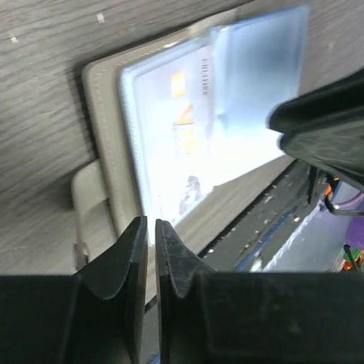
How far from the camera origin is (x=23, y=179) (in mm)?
118

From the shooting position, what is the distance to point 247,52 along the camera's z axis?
18.1cm

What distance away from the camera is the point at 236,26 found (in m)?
0.168

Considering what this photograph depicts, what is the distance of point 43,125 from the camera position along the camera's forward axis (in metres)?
0.117

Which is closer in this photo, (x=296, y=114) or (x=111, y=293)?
(x=111, y=293)

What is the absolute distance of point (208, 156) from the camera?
191 millimetres

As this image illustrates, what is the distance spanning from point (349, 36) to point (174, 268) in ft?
1.092

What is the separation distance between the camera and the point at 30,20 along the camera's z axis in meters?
0.101

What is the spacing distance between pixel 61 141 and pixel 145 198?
0.050 meters

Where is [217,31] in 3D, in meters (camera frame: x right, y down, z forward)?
(0.017, -0.074, 0.163)

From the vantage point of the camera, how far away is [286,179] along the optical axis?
33.7 centimetres

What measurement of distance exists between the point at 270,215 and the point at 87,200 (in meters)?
0.234

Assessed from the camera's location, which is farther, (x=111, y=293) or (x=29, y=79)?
(x=29, y=79)

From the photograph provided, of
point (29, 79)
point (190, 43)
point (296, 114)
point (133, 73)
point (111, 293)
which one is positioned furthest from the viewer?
point (296, 114)

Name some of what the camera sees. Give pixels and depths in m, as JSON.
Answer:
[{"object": "card holder", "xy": [104, 114], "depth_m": 0.130}, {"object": "blue sleeve", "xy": [256, 68], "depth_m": 0.191}, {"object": "pale credit card", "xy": [168, 144], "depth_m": 0.158}]

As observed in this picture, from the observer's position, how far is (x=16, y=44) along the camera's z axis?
0.100 meters

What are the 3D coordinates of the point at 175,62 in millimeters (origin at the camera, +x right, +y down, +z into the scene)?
(-3, -53, 146)

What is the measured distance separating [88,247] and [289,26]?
16.9 centimetres
